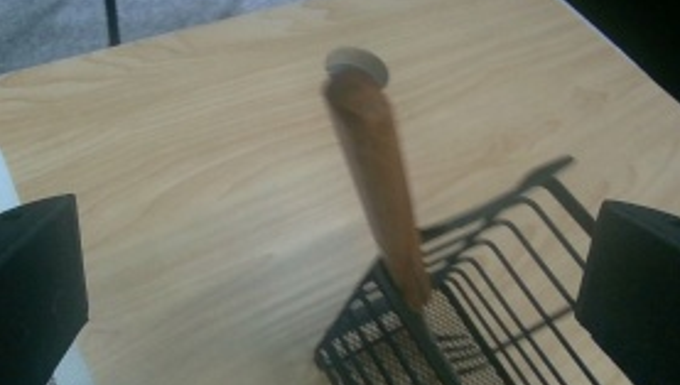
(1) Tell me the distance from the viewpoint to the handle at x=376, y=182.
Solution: 11.9 cm.
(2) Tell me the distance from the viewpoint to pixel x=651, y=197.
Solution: 40.6 cm.
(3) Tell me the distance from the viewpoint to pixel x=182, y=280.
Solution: 27.8 cm.
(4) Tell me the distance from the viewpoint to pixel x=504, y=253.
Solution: 34.0 cm.
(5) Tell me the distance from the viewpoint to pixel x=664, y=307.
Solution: 7.9 cm.
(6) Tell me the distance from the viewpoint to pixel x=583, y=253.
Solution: 35.5 cm.
